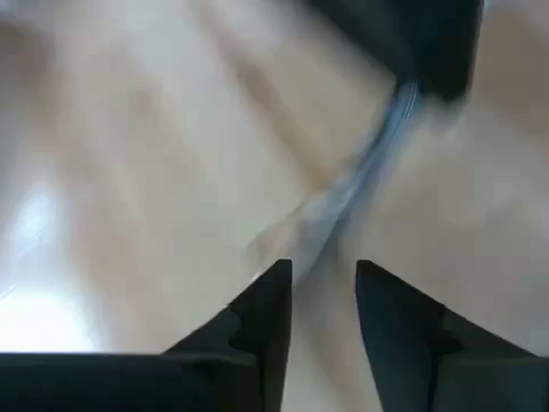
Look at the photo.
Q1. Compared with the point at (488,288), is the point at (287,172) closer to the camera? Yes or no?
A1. no

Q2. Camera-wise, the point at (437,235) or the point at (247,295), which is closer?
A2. the point at (247,295)

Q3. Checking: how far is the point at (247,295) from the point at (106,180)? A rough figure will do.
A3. 133 mm

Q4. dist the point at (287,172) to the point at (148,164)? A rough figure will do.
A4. 70 mm

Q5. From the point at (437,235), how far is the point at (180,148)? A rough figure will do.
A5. 116 mm

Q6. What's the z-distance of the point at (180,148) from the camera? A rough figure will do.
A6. 172 mm

